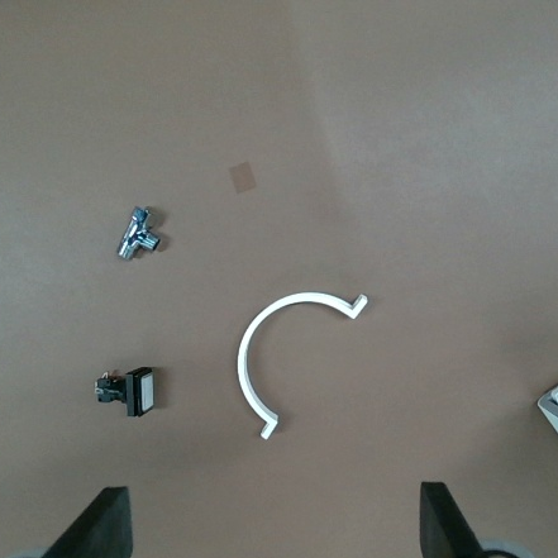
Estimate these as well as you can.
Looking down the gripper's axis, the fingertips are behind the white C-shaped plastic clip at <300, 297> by 39.6 centimeters.
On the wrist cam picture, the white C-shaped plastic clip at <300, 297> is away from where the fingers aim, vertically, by 4.0 centimeters up.
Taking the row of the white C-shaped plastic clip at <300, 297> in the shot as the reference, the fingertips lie below it.
